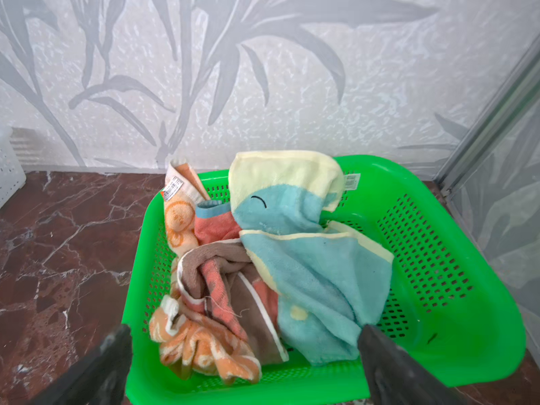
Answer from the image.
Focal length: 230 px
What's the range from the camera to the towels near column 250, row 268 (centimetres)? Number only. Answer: 30.2
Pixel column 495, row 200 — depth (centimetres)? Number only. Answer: 42.8
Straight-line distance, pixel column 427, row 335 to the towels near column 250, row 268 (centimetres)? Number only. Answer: 22.3
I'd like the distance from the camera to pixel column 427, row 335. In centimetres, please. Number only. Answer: 29.6
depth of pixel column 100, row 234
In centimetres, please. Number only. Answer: 37.8
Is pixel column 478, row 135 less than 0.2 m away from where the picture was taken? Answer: no
